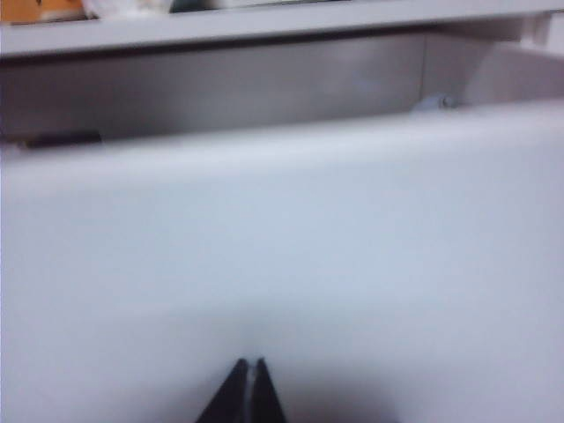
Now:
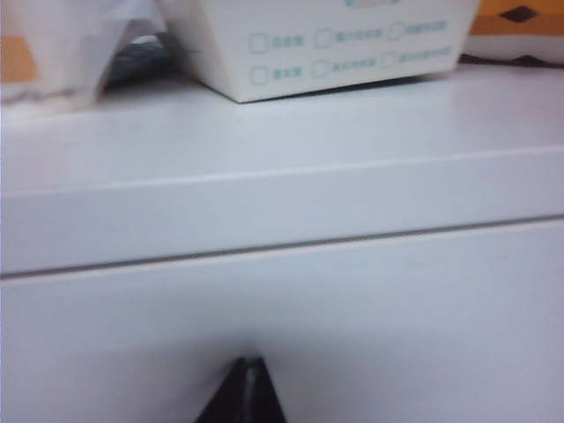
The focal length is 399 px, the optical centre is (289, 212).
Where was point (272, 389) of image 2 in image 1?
on the gripper
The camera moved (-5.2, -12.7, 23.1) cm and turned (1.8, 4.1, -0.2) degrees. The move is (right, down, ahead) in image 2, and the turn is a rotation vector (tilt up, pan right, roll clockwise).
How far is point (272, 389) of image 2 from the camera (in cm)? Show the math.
Same point in image 1: it moves with the camera, so can't triangulate
Estimated depth ≈ 8.3 cm
